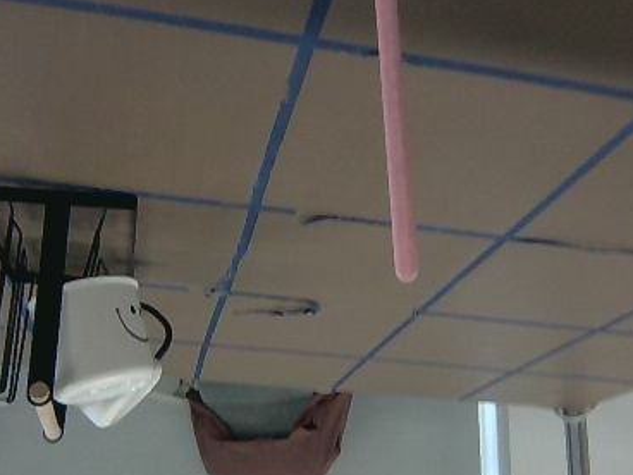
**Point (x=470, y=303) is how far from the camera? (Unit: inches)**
36.5 inches, roughly.

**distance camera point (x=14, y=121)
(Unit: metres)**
0.582 metres.

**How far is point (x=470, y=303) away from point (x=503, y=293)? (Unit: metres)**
Just about 0.048 metres.

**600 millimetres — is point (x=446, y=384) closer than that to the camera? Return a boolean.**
False

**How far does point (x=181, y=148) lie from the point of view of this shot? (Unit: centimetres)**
Depth: 61.2 centimetres.

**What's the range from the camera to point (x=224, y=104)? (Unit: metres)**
The depth is 0.554 metres.

